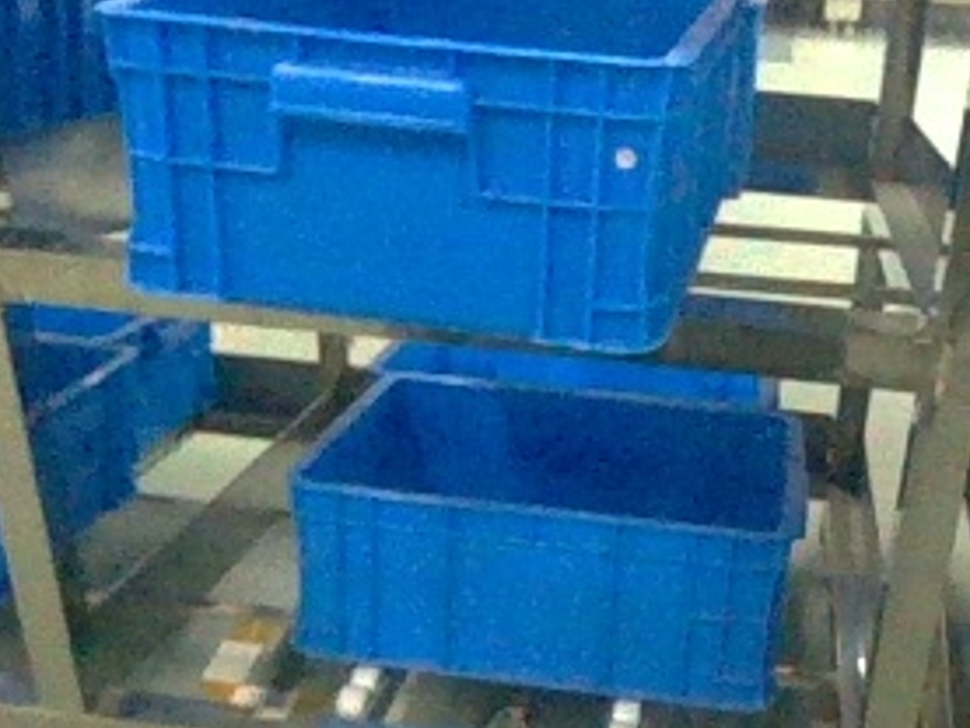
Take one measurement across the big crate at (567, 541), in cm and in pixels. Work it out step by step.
True span ≈ 40.7 cm
Endpoints: (295, 513), (786, 565)
Apparent span = √((786 - 295)² + (565 - 513)²) = 494 px
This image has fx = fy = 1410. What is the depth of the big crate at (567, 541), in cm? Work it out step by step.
Depth = focal length × true span / apparent span = 1410 × 40.7 / 494 = 116.2 cm
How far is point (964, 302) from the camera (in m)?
0.853
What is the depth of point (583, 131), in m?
0.733
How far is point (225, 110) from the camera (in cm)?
76.6
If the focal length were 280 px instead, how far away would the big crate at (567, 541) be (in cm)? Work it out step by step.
Depth = focal length × true span / apparent span = 280 × 40.7 / 494 = 23.1 cm
